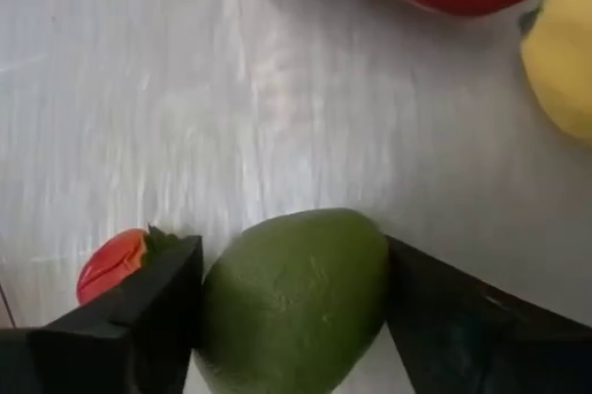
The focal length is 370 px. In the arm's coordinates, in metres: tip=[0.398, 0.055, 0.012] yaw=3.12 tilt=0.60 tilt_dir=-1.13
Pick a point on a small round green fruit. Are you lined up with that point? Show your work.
Small round green fruit: pixel (293, 296)
Going straight down, the gripper lands at: (289, 255)
Gap right in the image ~ 0.006 m
Gap up in the image ~ -0.009 m
Image right, in the arm's axes = (cos(yaw), sin(yaw)) = (cos(3.12), sin(3.12)) = (-1.000, 0.022)
Image up, in the arm's axes = (-sin(yaw), cos(yaw)) = (-0.022, -1.000)
Move = gap right * image right + gap up * image up = 0.006 * (-1.000, 0.022) + (-0.009) * (-0.022, -1.000) = (-0.006, 0.009) m
Target = tip + move = (0.398, 0.055) + (-0.006, 0.009) = (0.392, 0.064) m
Length of the move = sqrt((-0.006)**2 + 0.009**2) = 0.011 m
Lined up (within 0.02 m)? 0.011 < 0.02, so yes
